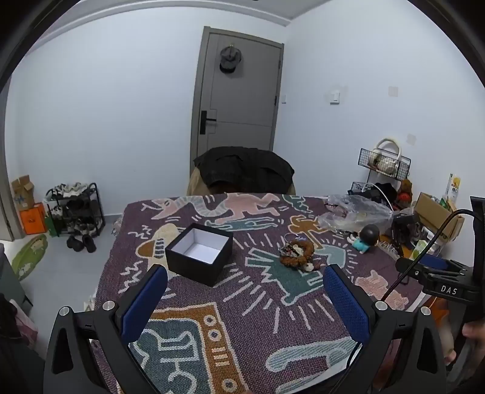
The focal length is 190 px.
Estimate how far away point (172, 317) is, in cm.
25.6
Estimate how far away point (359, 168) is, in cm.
97.9
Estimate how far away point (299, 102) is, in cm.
142.4
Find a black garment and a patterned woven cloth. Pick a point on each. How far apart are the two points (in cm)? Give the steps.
Black garment: pixel (253, 170), depth ≈ 87.4 cm
Patterned woven cloth: pixel (266, 330), depth ≈ 25.8 cm
Difference in the image plane ≈ 38.8 cm
Depth difference = 87.4 - 25.8 = 61.6 cm
Distance = √(difference in the image plane² + depth difference²) = √(38.8² + 61.6²) = 72.8 cm
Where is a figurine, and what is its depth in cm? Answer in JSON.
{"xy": [367, 238], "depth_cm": 43.7}
